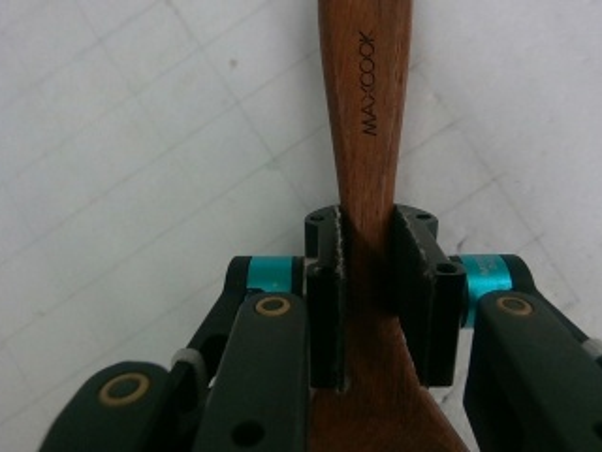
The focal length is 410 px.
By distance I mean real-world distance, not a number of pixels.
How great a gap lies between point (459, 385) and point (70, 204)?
0.383 feet

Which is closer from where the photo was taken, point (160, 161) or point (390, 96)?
point (390, 96)

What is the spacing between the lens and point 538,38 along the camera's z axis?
0.110 m

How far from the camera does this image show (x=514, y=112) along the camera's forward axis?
0.110 meters

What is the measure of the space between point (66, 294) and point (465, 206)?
0.380 feet

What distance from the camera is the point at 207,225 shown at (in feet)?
0.386

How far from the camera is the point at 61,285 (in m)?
0.122

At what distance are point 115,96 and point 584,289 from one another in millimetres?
142

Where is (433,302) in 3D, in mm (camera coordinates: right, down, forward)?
(23, 13, 69)

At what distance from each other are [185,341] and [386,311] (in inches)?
2.36

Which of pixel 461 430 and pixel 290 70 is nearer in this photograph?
pixel 461 430

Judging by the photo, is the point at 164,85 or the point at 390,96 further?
the point at 164,85

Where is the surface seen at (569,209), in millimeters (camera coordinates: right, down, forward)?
(73, -4, 107)

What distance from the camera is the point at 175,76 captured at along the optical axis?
0.395ft

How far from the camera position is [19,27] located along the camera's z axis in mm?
126

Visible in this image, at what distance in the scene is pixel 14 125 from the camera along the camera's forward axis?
0.125 m

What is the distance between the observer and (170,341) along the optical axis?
11.7cm

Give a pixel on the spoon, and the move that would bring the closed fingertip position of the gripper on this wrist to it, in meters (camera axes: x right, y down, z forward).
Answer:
[365,113], offset (-0.002, -0.029, -0.028)
